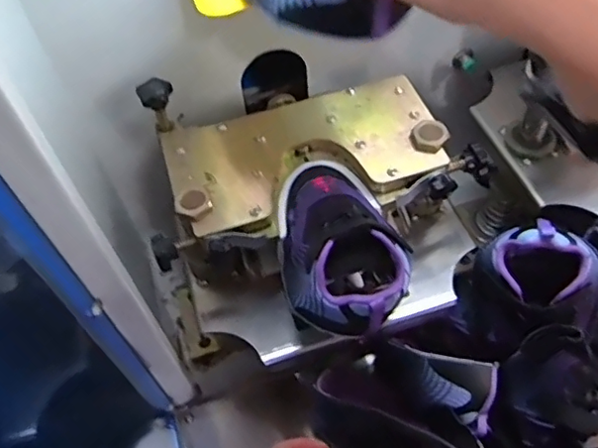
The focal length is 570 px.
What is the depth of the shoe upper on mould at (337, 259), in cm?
53.0
